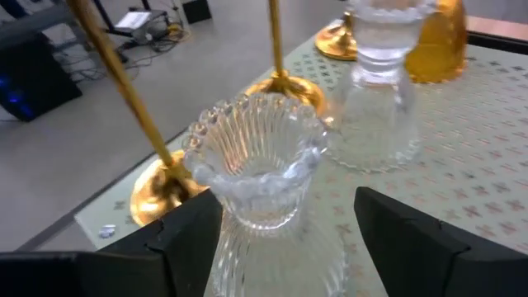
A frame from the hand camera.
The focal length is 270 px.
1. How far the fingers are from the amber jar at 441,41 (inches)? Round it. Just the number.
8
